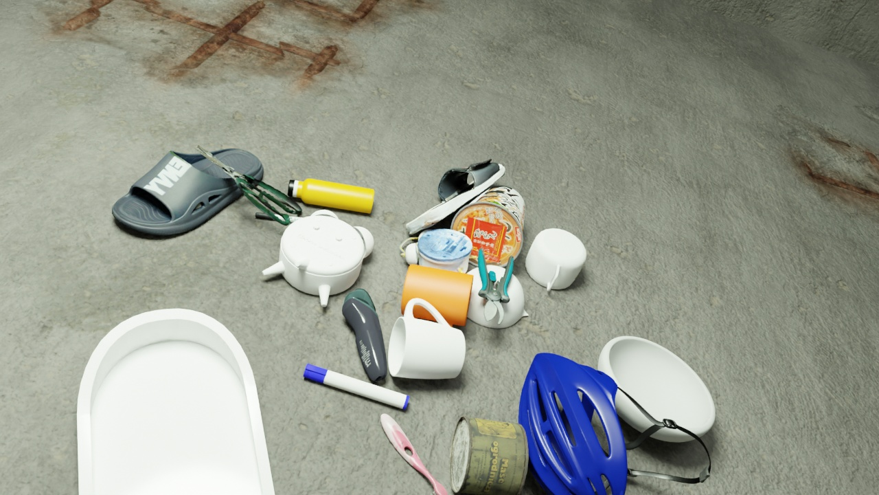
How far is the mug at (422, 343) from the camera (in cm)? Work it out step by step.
Opposite edges: (422, 299), (422, 379)
Real span ~ 11.2 cm
Span in pixels = 379 - 299 = 80 px
Focal length ~ 630 px
Distance from the camera = focal length * real span / span in pixels = 630 * 11.2 / 80 = 88.2 cm
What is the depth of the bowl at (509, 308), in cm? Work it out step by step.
Opposite edges: (496, 265), (496, 329)
Real span ~ 10.1 cm
Span in pixels = 329 - 265 = 64 px
Distance from the camera = focal length * real span / span in pixels = 630 * 10.1 / 64 = 99.4 cm
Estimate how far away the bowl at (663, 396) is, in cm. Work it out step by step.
Opposite edges: (603, 347), (708, 431)
Real span ~ 19.5 cm
Span in pixels = sqrt((708 - 603)**2 + (431 - 347)**2) = 134 px
Distance from the camera = focal length * real span / span in pixels = 630 * 19.5 / 134 = 91.7 cm
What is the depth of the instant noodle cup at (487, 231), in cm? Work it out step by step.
Opposite edges: (497, 186), (497, 265)
Real span ~ 13.7 cm
Span in pixels = 265 - 186 = 79 px
Distance from the camera = focal length * real span / span in pixels = 630 * 13.7 / 79 = 109.3 cm
